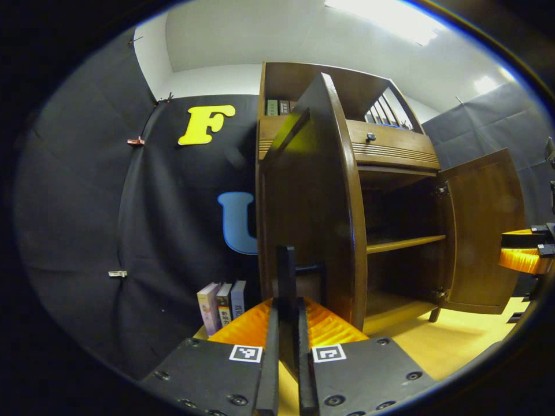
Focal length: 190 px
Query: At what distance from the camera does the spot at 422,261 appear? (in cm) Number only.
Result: 49.7
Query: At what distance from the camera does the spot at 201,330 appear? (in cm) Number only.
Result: 47.2
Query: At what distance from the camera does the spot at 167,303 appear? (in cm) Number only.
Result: 65.9
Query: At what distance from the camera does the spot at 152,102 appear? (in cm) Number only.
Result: 79.4
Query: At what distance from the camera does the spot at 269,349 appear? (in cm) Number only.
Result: 6.2
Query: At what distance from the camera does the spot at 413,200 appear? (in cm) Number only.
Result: 57.2
